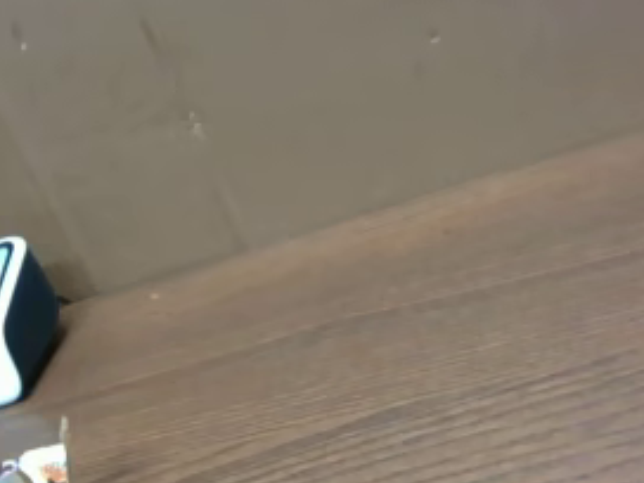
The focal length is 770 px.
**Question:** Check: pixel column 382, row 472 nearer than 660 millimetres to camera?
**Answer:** Yep.

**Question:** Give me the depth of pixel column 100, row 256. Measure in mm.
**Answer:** 669 millimetres.

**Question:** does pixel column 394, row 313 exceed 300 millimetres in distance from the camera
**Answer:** Yep.

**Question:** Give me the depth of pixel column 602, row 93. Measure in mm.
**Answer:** 585 millimetres.

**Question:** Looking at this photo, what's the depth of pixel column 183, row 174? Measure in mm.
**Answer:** 630 millimetres.

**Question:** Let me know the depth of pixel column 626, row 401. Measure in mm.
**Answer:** 353 millimetres.

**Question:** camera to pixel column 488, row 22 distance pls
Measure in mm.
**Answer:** 568 millimetres.

